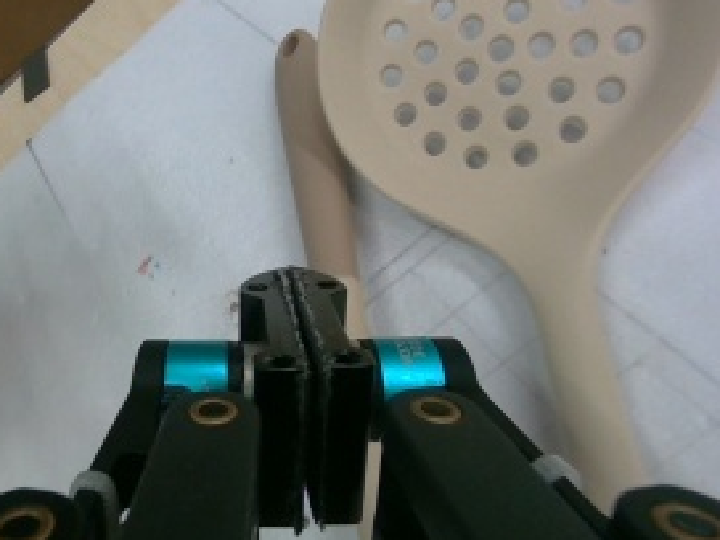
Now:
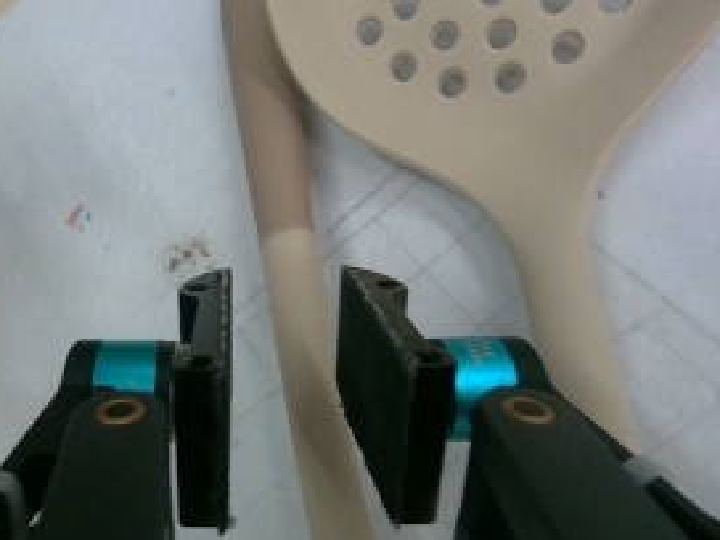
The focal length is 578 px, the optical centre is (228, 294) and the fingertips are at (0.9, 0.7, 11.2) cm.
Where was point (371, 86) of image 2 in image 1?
[406, 158]
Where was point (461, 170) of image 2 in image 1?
[483, 229]
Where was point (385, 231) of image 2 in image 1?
[419, 281]
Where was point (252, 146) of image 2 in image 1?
[305, 208]
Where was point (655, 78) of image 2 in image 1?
[646, 156]
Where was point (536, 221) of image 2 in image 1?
[548, 272]
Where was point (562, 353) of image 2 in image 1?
[569, 383]
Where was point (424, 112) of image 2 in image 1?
[452, 181]
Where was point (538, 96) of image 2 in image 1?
[549, 170]
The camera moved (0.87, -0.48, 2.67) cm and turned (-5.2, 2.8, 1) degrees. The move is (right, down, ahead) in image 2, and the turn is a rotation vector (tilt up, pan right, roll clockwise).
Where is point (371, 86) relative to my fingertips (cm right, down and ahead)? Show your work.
Same point in image 1: (406, 158)
Lens distortion: small
Without the rotation = (406, 158) rotated by (5.2, -2.8, -1) degrees = (377, 101)
Parallax in y = 101 - 86 = 15 px
Pixels from centre = 101 - 294 = -193 px
Depth = (focal length * move down - pixels from centre * move ahead) / parallax = (578 * (-0.48) - (-193) * 2.67) / 15 = (-277.44 - (-515.31)) / 15 = 237.87 / 15 = 15.9 cm
Right of the camera = (x - centre x) * depth / focal length = (371 - 228) * 15.9 / 578 = 3.9 cm
Down from the camera = (y - centre y) * depth / focal length = (86 - 294) * 15.9 / 578 = -5.7 cm
From the fingertips = (right, down, depth) - fingertips = (3.9, -5.7, 15.9) - (0.9, 0.7, 11.2) = (3.0, -6.4, 4.7) cm
Would closing now pinch that exact spot? no
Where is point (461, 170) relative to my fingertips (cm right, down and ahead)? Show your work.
Same point in image 1: (483, 229)
Lens distortion: small
Without the rotation = (483, 229) rotated by (5.2, -2.8, -1) degrees = (452, 173)
Parallax in x = 452 - 461 = -9 px, too small to triangulate
Depth by eye ~ 13.9 cm
Right of the camera = (x - centre x) * depth / focal length = (461 - 228) * 13.9 / 578 = 5.6 cm
Down from the camera = (y - centre y) * depth / focal length = (170 - 294) * 13.9 / 578 = -3.0 cm
From the fingertips = (right, down, depth) - fingertips = (5.6, -3.0, 13.9) - (0.9, 0.7, 11.2) = (4.7, -3.7, 2.7) cm
Would closing now pinch that exact spot? no
